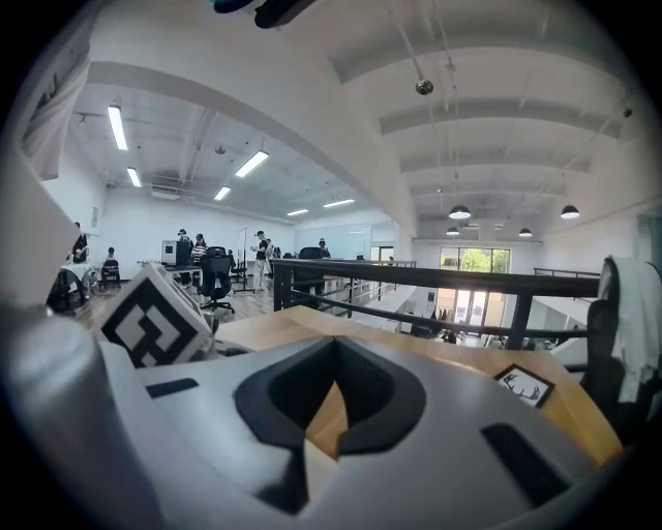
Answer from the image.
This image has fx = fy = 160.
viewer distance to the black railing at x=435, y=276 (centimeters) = 58.9
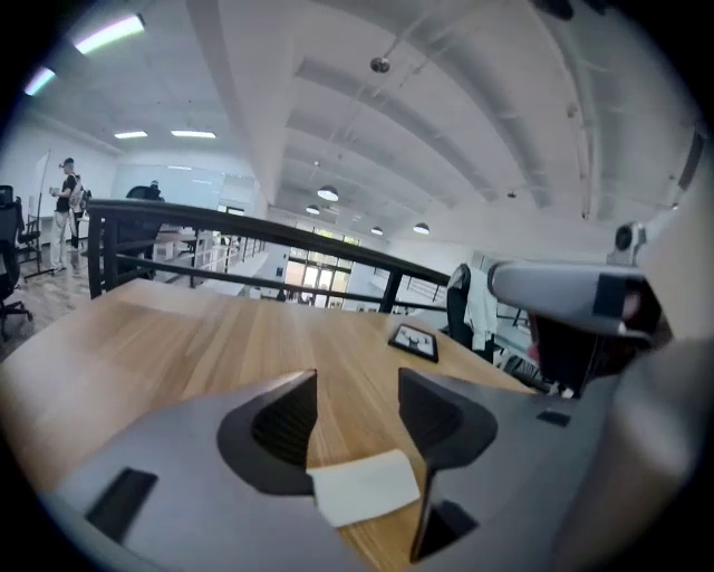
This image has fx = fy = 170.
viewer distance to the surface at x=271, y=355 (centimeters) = 29.3
